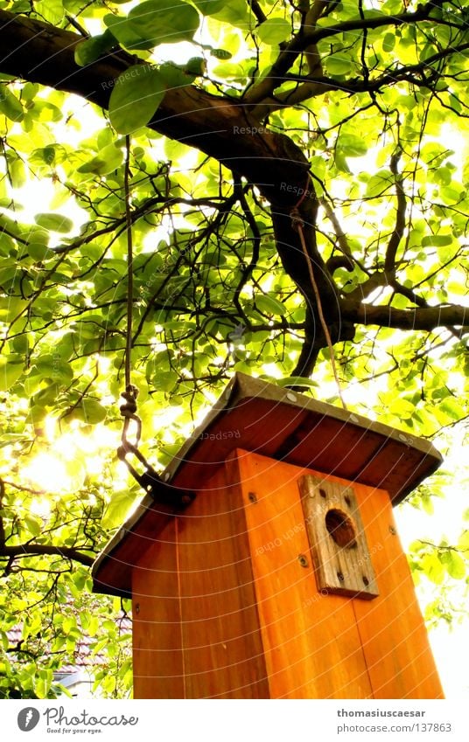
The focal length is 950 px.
Estimate how far the birdhouse @ 276,557 lies from the wooden mounting plate @ 337,538 in the physical scene.
(A) 2.0 inches (B) 3.5 inches
B
Looking at this photo, what's the depth of the birdhouse @ 276,557?
(A) 56.3 inches (B) 212.1 inches (C) 109.3 inches (D) 29.0 inches
D
Could you figure out which of the point at 257,164 and the point at 456,77 is farther away?
(A) the point at 257,164 (B) the point at 456,77
B
Let me know the depth of the point at 230,447.
(A) 30.8 inches (B) 53.3 inches
A
